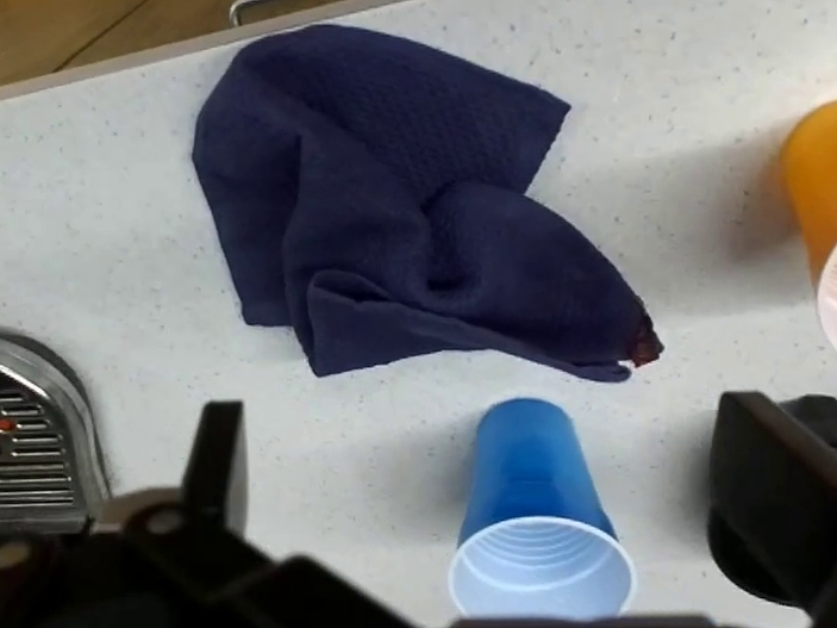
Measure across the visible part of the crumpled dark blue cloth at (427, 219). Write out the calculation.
Real size ≈ 15.1 cm
Edge pixels: (425, 354), (431, 47)
Size in the image = √((431 - 425)² + (354 - 47)²) = 307 px
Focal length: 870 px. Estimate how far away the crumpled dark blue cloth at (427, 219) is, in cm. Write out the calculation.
Depth = focal length · real size / size in the image = 870 · 15.1 / 307 = 42.8 cm
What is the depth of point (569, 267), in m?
0.444
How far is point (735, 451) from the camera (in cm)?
15.1
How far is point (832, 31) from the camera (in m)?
0.386
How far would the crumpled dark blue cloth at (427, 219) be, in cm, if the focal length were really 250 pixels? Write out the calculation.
Depth = focal length · real size / size in the image = 250 · 15.1 / 307 = 12.3 cm
